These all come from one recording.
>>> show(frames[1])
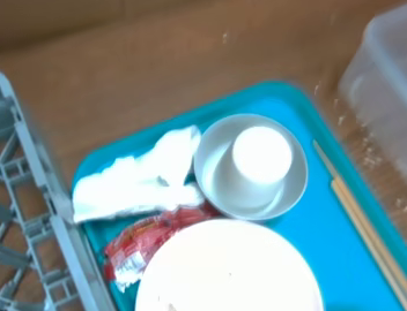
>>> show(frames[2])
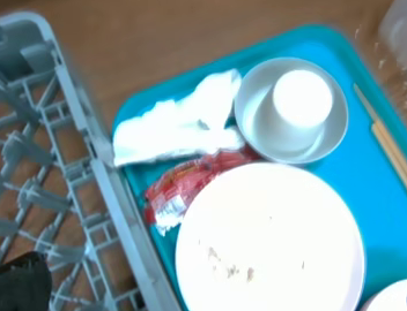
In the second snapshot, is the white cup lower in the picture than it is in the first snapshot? no
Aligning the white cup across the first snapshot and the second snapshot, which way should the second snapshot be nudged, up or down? down
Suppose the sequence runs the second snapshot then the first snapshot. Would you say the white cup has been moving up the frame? no
